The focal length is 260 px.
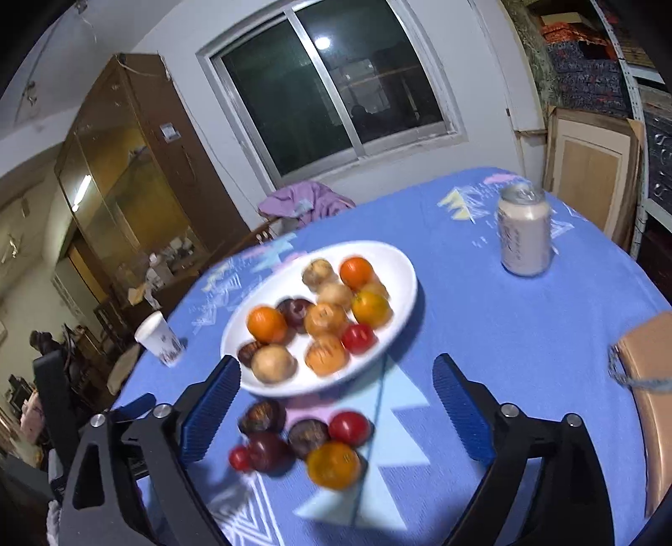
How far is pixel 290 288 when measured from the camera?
1.316 feet

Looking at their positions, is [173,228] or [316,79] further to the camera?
[173,228]

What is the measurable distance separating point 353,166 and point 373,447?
136.1 centimetres

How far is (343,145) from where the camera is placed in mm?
1321

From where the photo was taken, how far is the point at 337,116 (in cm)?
121.6

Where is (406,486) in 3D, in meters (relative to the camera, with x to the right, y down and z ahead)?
(0.048, 0.140, 0.136)

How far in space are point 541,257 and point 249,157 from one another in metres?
1.50

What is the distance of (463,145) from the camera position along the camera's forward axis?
1.08 meters

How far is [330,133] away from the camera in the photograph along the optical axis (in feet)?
4.22

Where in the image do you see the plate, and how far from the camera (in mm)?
(402, 263), 297 mm

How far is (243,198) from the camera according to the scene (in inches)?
56.69

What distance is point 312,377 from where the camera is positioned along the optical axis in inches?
9.69

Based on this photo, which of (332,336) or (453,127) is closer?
(332,336)

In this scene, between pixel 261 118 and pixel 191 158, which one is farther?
pixel 261 118

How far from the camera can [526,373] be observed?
0.16 meters

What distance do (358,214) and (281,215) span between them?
0.73 metres

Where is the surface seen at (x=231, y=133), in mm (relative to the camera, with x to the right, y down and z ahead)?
(-605, -874, 1198)

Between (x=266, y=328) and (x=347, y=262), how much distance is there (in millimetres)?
124
